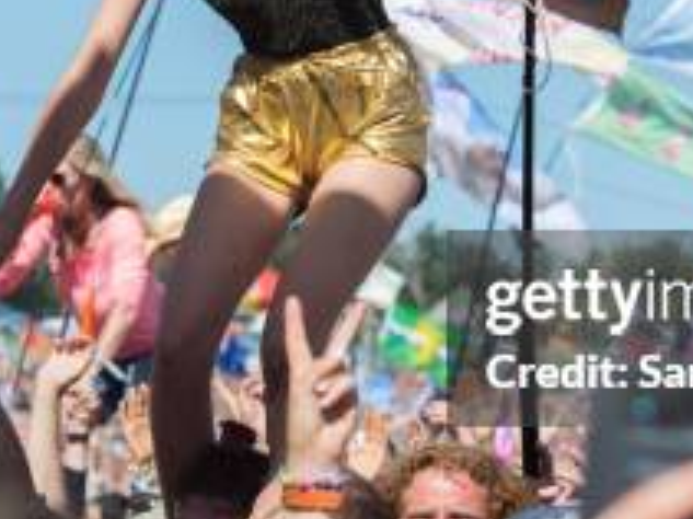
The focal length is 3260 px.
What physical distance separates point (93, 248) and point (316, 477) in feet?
21.7

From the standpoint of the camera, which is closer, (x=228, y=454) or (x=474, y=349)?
(x=228, y=454)

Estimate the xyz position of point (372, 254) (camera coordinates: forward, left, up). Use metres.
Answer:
(6.18, -0.05, 0.01)

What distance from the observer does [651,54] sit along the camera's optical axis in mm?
23363

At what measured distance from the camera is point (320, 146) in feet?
20.5

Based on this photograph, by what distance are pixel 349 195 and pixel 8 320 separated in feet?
105

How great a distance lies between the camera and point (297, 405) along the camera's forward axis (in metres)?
3.70

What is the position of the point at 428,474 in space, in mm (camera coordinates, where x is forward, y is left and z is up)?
(6228, -156, -408)

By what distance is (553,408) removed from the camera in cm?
797

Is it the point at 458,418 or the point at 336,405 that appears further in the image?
the point at 458,418

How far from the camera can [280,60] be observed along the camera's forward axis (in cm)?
627

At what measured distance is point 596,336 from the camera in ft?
18.6

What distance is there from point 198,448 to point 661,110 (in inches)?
784

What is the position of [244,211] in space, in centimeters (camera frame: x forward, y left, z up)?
(627, 20, 9)

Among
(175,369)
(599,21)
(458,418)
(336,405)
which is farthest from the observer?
(599,21)

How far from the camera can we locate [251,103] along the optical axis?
6275 millimetres

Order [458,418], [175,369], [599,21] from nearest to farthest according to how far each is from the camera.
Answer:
[175,369], [458,418], [599,21]

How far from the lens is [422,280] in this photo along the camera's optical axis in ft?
123

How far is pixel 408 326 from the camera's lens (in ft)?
97.8

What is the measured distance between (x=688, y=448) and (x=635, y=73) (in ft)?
75.7

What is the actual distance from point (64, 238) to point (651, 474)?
7.79 m

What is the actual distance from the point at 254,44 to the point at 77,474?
1.88 meters

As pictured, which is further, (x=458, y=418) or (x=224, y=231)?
(x=458, y=418)
